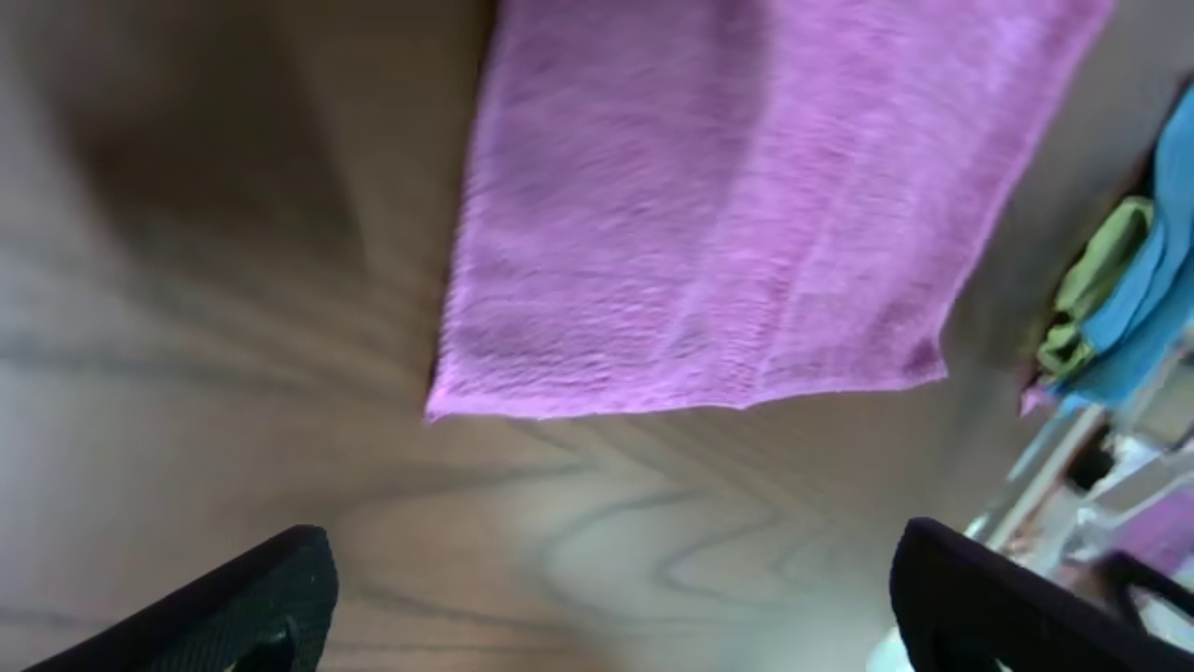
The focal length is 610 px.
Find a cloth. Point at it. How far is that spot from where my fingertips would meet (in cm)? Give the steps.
Where the fingertips would meet: pixel (596, 551), depth ≈ 9.5 cm
Cloth: pixel (1092, 279), depth ≈ 51.1 cm
Ahead = object depth − fingertip depth = 51.1 − 9.5 = 41.6 cm
Right of the fingertips ≈ 41.9 cm
Down from the fingertips ≈ -8.3 cm
Distance = √(ahead² + right² + down²) = √(41.6² + 41.9² + (-8.3)²) = 59.6 cm
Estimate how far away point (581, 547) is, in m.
0.250
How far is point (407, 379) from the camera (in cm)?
15.9
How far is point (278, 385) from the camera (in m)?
0.139
